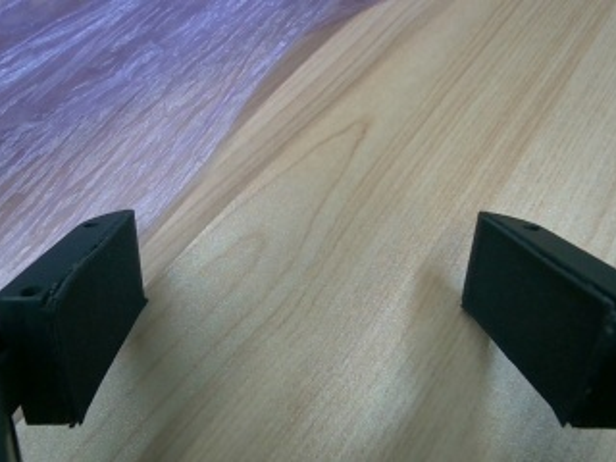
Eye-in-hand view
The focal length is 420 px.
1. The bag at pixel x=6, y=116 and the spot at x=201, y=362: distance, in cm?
roughly 9.7 centimetres
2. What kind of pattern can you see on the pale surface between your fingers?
Wood grain
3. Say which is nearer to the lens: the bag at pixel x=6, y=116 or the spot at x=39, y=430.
the spot at x=39, y=430
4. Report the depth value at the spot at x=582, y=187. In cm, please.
roughly 12.4 centimetres
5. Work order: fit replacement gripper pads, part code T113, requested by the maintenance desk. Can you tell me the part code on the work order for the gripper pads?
The part code for the gripper pads is T113.
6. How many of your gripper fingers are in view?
Two
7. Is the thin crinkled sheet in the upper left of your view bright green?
No, the thin crinkled sheet is see-through and purple-blue.
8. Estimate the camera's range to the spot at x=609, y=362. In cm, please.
roughly 5.9 centimetres
